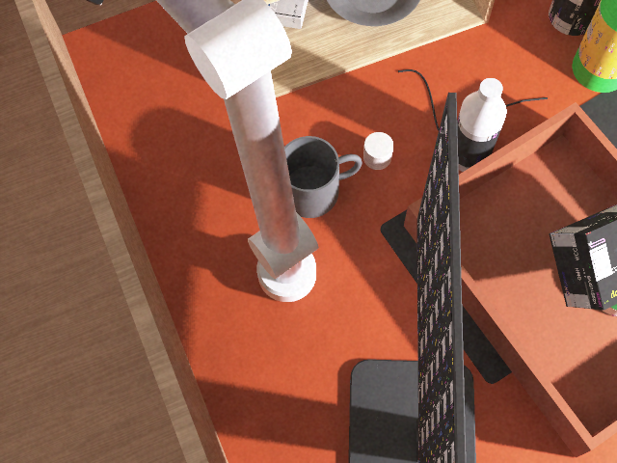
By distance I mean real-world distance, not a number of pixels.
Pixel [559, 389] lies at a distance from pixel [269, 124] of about 0.6 metres.
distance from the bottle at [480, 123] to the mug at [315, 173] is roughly 0.3 metres
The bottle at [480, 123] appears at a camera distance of 1.2 metres.
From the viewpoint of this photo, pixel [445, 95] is 1.4 metres away.
